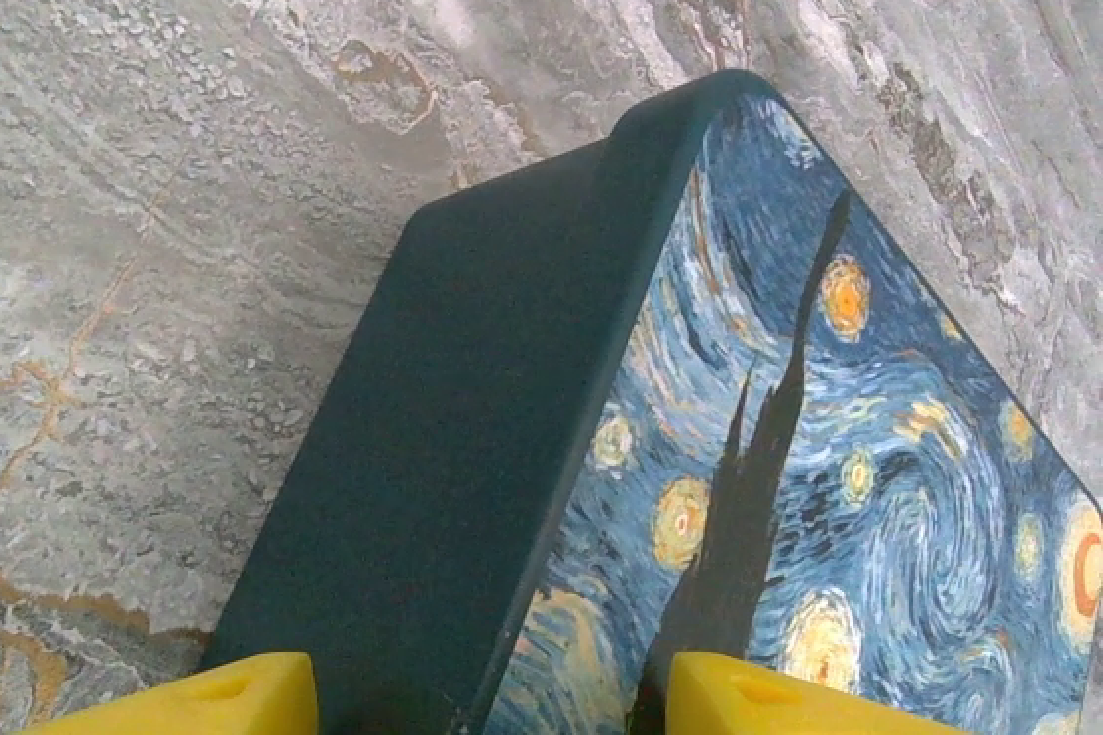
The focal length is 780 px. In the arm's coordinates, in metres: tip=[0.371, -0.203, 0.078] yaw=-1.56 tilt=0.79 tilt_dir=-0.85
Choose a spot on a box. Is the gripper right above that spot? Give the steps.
Box: at (488, 440)
Where the gripper would land: (490, 695)
Gap right in the image ≈ 0.001 m
Gap up in the image ≈ 0.031 m
Image right, in the arm's axes = (cos(yaw), sin(yaw)) = (cos(-1.56), sin(-1.56)) = (0.011, -1.000)
Image up, in the arm's axes = (-sin(yaw), cos(yaw)) = (1.000, 0.011)
Move = gap right * image right + gap up * image up = 0.001 * (0.011, -1.000) + 0.031 * (1.000, 0.011) = (0.031, -0.001) m
New position = tip + move = (0.371, -0.203) + (0.031, -0.001) = (0.402, -0.204) m
Length of the move = sqrt(0.031^2 + (-0.001)^2) = 0.031 m
Lined up (within 0.02 m)? 0.031 >= 0.02, so no
